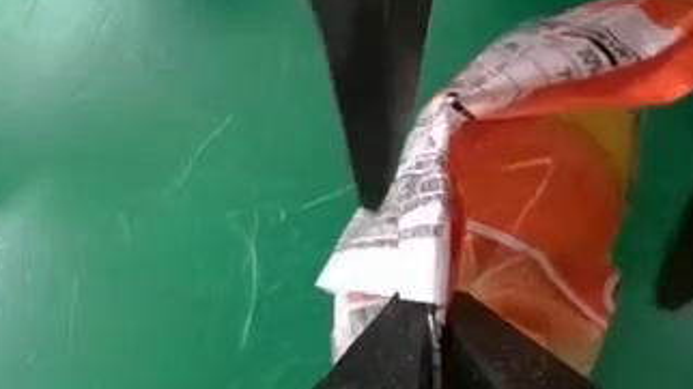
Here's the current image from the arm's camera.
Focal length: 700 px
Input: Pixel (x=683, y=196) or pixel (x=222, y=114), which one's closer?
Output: pixel (x=683, y=196)
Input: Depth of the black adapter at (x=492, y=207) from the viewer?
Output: not in view
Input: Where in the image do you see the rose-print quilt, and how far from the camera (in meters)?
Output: not in this picture
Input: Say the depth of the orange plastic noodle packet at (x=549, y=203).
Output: ~0.126 metres
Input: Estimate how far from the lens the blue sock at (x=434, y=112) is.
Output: no blue sock in this image
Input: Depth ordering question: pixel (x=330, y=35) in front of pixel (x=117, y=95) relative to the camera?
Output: yep
